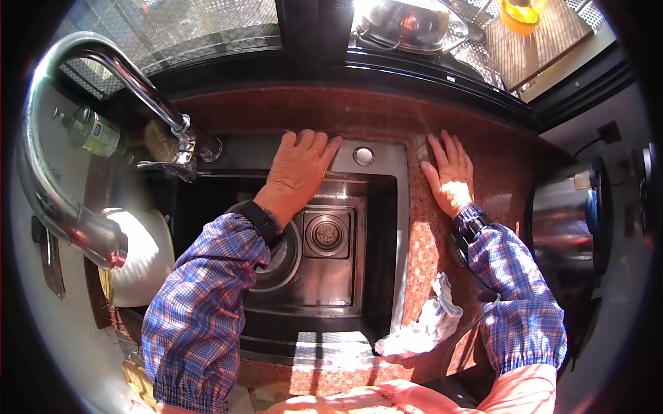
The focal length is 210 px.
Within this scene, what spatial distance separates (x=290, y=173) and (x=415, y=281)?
287 mm

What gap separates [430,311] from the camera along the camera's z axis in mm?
329

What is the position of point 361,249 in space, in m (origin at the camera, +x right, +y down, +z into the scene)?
(0.071, 0.138, 0.555)

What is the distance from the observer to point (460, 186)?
34.2 cm

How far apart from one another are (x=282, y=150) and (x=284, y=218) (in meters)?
0.10

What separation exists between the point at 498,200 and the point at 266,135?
526 mm

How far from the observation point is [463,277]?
352mm

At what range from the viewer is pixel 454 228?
33.3cm

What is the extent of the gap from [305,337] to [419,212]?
37.1 centimetres

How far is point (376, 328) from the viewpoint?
423 mm

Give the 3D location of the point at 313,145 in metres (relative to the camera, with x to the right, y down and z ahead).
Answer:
(-0.032, -0.080, 0.315)

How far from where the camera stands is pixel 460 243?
309 millimetres

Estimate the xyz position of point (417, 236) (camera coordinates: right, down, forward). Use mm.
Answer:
(150, 71, 361)

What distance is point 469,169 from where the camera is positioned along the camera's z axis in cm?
36.6

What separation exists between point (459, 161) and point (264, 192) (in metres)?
0.36

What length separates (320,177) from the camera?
32.0 cm

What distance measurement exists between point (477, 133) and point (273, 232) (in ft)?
1.58

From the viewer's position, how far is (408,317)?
13.26 inches
